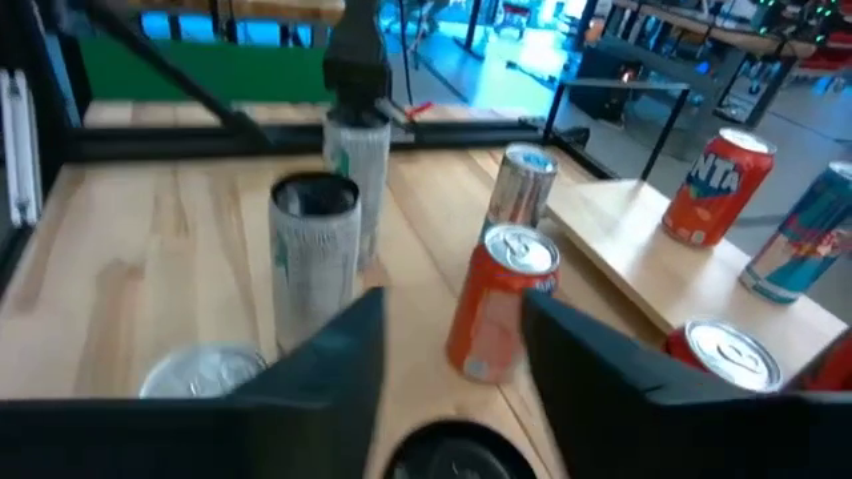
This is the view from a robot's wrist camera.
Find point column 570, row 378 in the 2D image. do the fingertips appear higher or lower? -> Higher.
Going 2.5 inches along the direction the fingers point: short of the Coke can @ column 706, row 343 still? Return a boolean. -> True
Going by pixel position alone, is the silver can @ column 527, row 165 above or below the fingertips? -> Above.
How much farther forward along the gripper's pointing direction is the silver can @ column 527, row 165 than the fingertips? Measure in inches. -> Roughly 11.6 inches.
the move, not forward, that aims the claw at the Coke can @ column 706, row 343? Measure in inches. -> 6.3 inches right and 3.8 inches down.
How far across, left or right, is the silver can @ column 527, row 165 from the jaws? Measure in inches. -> 3.3 inches right.
